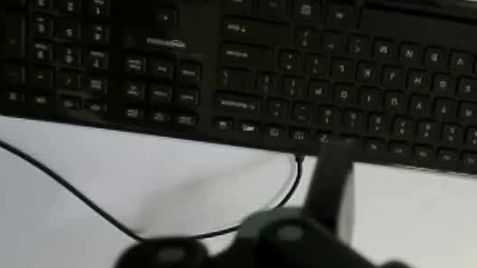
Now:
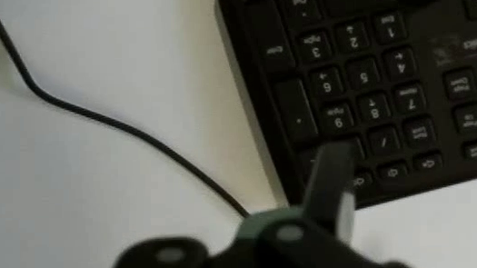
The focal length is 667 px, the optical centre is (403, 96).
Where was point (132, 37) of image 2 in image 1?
out of view
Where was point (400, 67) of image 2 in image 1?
[96, 36]
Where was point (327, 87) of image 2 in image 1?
[41, 28]
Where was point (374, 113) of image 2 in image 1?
[68, 58]
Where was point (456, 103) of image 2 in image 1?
[128, 75]
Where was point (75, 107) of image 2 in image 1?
out of view
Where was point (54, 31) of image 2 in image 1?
out of view
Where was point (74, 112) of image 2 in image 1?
out of view
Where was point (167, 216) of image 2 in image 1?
out of view
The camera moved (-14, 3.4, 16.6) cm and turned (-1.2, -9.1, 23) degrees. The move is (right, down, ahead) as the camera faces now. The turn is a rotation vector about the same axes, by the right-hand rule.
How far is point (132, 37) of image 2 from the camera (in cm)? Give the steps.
Match in image 1: out of view, so can't triangulate
Estimated depth ≈ 33.4 cm
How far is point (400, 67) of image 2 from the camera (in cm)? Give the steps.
Match in image 1: (96, 36)
Lens distortion: small
Without the rotation = (96, 36) rotated by (1.2, 9.1, -23) degrees = (212, 124)
Shift in x = 212 - 400 = -188 px
Pixels from centre = 212 - 403 = -191 px
Depth = (focal length * move right - pixels from centre * move ahead) / shift = (667 * (-14) - (-191) * 16.6) / (-188) = (-9338 - (-3170.6)) / (-188) = -6167.4 / (-188) = 32.8 cm
